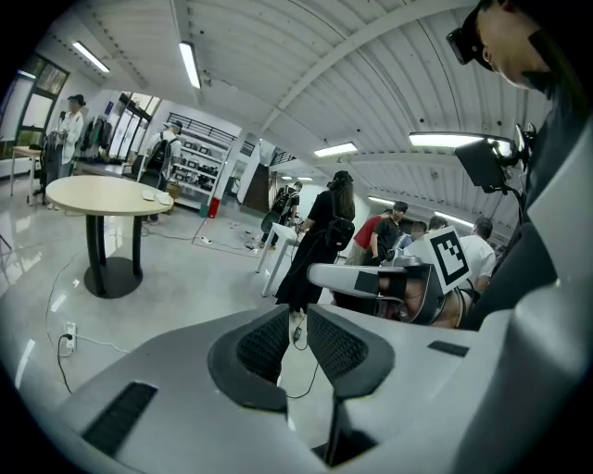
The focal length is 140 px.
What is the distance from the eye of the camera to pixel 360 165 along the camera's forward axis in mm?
3429

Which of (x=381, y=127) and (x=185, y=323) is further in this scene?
(x=381, y=127)

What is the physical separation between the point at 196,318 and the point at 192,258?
928mm

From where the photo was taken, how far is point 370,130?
6.466 feet

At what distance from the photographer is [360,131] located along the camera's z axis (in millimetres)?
2148

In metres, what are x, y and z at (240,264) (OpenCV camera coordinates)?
(-0.859, 0.422, 1.994)

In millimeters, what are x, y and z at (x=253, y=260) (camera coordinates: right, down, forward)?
(-747, 411, 2282)

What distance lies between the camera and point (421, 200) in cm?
320.3

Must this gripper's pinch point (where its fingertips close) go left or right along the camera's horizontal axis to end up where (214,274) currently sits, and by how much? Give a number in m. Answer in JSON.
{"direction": "left", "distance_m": 1.007}

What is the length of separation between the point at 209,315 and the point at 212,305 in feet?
0.38

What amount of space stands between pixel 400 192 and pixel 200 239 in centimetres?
523.5

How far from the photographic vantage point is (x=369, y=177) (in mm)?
3904

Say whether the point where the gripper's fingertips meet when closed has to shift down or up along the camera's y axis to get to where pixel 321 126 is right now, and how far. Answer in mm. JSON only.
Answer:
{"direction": "up", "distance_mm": 2417}

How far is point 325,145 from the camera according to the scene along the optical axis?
3289mm

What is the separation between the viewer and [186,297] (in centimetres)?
101.3

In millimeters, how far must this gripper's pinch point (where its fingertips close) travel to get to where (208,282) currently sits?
1629

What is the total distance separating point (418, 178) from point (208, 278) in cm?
431.0

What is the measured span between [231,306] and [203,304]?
0.26m

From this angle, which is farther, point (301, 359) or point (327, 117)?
point (327, 117)

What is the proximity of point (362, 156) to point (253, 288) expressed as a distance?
343.7 cm

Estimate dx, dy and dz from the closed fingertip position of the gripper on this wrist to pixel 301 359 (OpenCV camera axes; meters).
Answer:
(0.026, 1.028, 0.880)

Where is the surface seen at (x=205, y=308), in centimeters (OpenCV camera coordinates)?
(-81.4, 64.0, 102.2)

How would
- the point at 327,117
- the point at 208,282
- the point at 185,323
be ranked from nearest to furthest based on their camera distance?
1. the point at 185,323
2. the point at 208,282
3. the point at 327,117

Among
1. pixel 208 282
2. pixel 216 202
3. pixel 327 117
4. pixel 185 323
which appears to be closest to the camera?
pixel 185 323

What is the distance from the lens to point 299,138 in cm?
347.2

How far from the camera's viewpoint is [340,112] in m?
1.88

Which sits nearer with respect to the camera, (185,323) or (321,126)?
(185,323)
